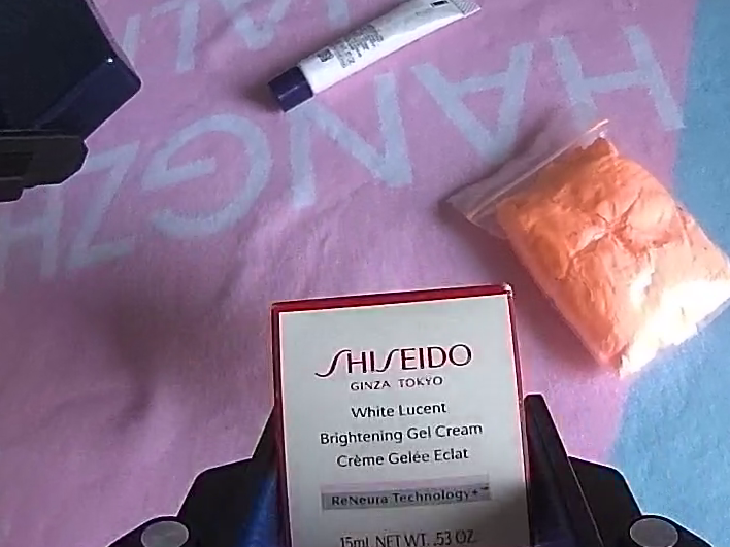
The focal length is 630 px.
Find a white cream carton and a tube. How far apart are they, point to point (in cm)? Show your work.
White cream carton: pixel (401, 430), depth ≈ 9.2 cm
Tube: pixel (375, 54), depth ≈ 21.2 cm
Gap across the image ≈ 9.8 cm
Depth gap = 21.2 - 9.2 = 12.0 cm
Straight-line distance = √(gap across the image² + depth gap²) = √(9.8² + 12.0²) = 15.5 cm
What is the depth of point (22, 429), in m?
0.189
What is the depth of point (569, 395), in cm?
16.9
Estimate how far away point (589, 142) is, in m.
0.191
